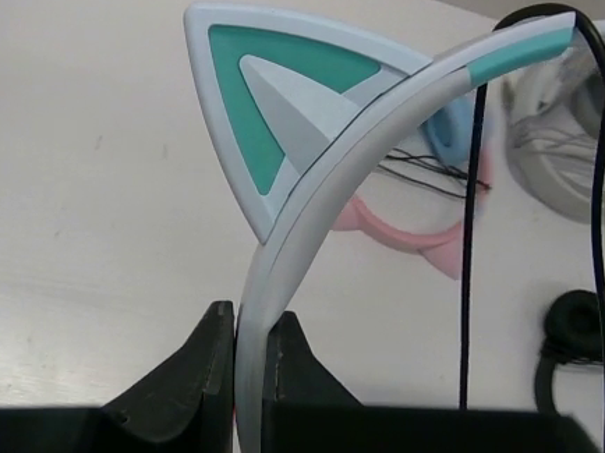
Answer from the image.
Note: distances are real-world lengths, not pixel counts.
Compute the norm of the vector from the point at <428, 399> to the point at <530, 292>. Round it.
Approximately 18 centimetres

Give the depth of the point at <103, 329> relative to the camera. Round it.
Approximately 46 centimetres

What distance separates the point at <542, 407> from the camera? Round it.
Approximately 56 centimetres

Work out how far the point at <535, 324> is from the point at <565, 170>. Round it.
Approximately 20 centimetres

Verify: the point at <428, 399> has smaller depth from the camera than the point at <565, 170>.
Yes

